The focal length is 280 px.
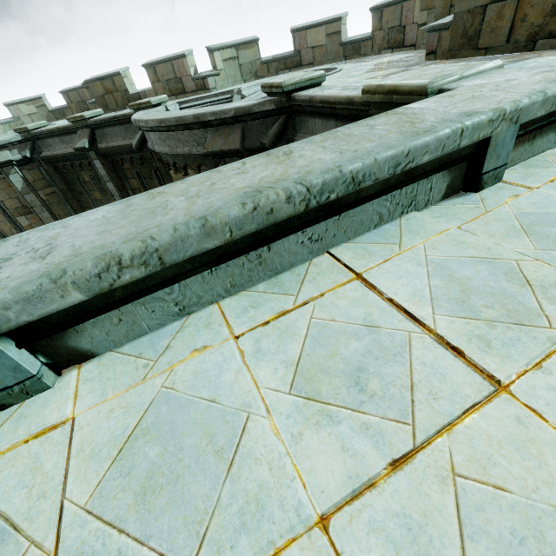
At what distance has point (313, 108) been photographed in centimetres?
477

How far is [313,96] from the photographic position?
4551 mm

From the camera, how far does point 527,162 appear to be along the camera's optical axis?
242 centimetres

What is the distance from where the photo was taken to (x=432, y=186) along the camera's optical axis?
208 centimetres

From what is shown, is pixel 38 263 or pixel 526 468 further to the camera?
pixel 38 263

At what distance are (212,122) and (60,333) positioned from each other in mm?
5663

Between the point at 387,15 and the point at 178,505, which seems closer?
the point at 178,505

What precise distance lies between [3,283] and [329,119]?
4810mm

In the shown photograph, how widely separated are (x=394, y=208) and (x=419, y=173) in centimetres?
27

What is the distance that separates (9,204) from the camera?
12.8 meters

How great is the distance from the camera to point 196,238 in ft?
4.49

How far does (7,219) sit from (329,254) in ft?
57.2

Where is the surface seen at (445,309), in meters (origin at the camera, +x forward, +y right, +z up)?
(1.37, 0.82, -0.16)

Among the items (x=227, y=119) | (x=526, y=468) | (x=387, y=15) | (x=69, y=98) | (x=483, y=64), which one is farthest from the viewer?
(x=69, y=98)

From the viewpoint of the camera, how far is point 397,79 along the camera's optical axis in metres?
3.23

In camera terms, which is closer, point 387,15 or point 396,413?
point 396,413

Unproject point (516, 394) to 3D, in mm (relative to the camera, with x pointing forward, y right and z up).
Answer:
(1031, 885, -433)

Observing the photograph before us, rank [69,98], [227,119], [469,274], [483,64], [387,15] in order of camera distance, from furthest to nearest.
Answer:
1. [69,98]
2. [387,15]
3. [227,119]
4. [483,64]
5. [469,274]

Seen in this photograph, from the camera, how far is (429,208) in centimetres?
217

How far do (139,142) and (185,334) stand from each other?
851cm

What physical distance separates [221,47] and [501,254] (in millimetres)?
14102

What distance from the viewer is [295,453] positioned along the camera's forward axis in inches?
40.4

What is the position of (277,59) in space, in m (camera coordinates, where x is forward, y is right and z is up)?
(12.37, -0.02, 9.72)
